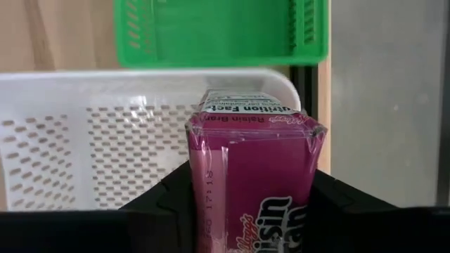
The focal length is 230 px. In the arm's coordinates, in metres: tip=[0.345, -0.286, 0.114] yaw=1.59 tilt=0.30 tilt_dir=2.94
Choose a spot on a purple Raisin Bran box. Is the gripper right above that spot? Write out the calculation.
Purple Raisin Bran box: pixel (253, 183)
Where the gripper would land: (246, 165)
Error right in the picture ≈ -0.004 m
Error up in the picture ≈ 0.004 m
Picture right, in the arm's axes = (cos(yaw), sin(yaw)) = (cos(1.59), sin(1.59)) = (-0.019, 1.000)
Picture up, in the arm's axes = (-sin(yaw), cos(yaw)) = (-1.000, -0.019)
Move = error right * picture right + error up * picture up = -0.004 * (-0.019, 1.000) + 0.004 * (-1.000, -0.019) = (-0.004, -0.004) m
New position = tip + move = (0.345, -0.286) + (-0.004, -0.004) = (0.341, -0.290) m
Length of the move = sqrt((-0.004)^2 + (-0.004)^2) = 0.006 m
Lined up (within 0.02 m)? 0.006 < 0.02, so yes
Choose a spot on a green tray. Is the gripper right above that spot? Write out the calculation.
Green tray: pixel (218, 31)
Where the gripper would land: (246, 165)
Error right in the picture ≈ -0.008 m
Error up in the picture ≈ 0.101 m
Picture right, in the arm's axes = (cos(yaw), sin(yaw)) = (cos(1.59), sin(1.59)) = (-0.019, 1.000)
Picture up, in the arm's axes = (-sin(yaw), cos(yaw)) = (-1.000, -0.019)
Move = error right * picture right + error up * picture up = -0.008 * (-0.019, 1.000) + 0.101 * (-1.000, -0.019) = (-0.101, -0.010) m
New position = tip + move = (0.345, -0.286) + (-0.101, -0.010) = (0.244, -0.296) m
Length of the move = sqrt((-0.101)^2 + (-0.010)^2) = 0.101 m
Lined up (within 0.02 m)? 0.101 >= 0.02, so no
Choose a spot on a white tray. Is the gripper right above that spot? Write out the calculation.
White tray: pixel (91, 140)
Where the gripper would land: (246, 165)
Error right in the picture ≈ -0.130 m
Error up in the picture ≈ -0.002 m
Picture right, in the arm's axes = (cos(yaw), sin(yaw)) = (cos(1.59), sin(1.59)) = (-0.019, 1.000)
Picture up, in the arm's axes = (-sin(yaw), cos(yaw)) = (-1.000, -0.019)
Move = error right * picture right + error up * picture up = -0.130 * (-0.019, 1.000) + (-0.002) * (-1.000, -0.019) = (0.004, -0.130) m
New position = tip + move = (0.345, -0.286) + (0.004, -0.130) = (0.349, -0.416) m
Length of the move = sqrt(0.004^2 + (-0.130)^2) = 0.130 m
Lined up (within 0.02 m)? 0.130 >= 0.02, so no
